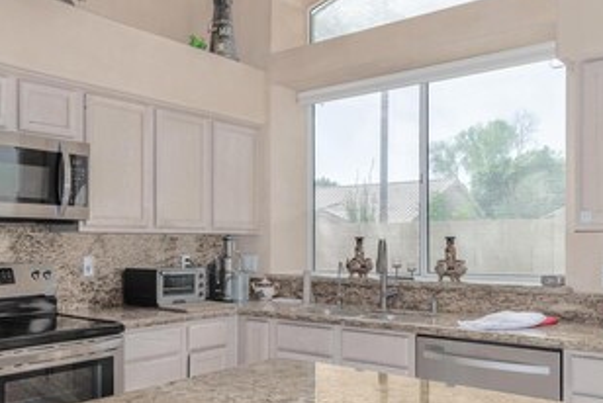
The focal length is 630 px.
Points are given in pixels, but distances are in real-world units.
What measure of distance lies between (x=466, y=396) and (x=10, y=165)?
2.36 m

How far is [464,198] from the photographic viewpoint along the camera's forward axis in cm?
410

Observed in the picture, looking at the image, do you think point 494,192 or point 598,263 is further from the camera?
point 494,192

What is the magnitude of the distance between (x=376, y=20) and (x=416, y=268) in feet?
5.95

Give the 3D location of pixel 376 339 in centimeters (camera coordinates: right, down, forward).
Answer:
(38, 73, 333)

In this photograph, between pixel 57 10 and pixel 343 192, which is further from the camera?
pixel 343 192

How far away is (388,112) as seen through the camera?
4496mm

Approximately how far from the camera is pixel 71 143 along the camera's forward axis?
323 centimetres

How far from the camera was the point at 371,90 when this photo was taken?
177 inches

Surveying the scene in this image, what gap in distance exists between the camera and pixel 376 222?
446cm

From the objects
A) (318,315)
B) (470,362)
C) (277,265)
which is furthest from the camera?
(277,265)

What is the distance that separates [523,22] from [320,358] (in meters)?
2.10

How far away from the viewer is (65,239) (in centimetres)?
359

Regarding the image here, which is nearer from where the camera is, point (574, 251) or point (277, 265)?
point (574, 251)

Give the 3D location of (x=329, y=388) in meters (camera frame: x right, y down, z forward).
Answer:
(0.07, 0.46, 1.53)

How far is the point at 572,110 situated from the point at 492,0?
0.77 metres

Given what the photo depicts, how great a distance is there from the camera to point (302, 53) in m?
4.44

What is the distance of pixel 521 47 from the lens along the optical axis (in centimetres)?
383

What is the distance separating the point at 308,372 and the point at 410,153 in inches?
113

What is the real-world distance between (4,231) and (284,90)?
2.26 metres

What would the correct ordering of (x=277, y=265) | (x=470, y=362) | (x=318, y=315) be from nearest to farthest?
(x=470, y=362), (x=318, y=315), (x=277, y=265)

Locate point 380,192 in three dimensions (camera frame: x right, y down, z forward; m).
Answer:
(0.53, -0.05, 4.47)

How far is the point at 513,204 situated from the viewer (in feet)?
12.8
